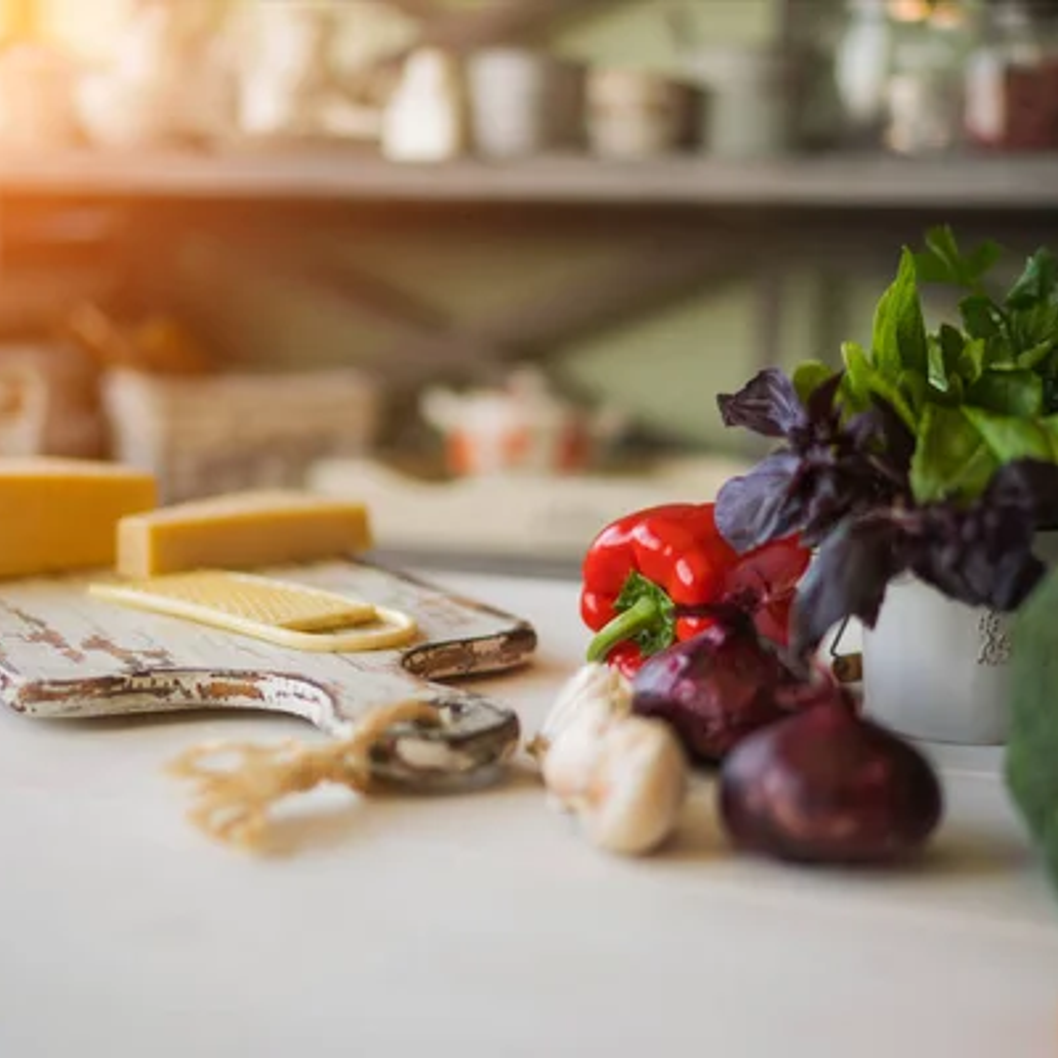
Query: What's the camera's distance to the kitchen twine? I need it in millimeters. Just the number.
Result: 1019
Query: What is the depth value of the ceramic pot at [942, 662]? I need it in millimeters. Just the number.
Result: 1110
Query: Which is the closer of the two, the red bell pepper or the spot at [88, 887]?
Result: spot at [88, 887]
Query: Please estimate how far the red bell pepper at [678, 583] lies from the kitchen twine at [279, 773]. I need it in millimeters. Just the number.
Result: 233
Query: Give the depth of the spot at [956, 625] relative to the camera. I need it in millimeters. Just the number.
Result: 1098
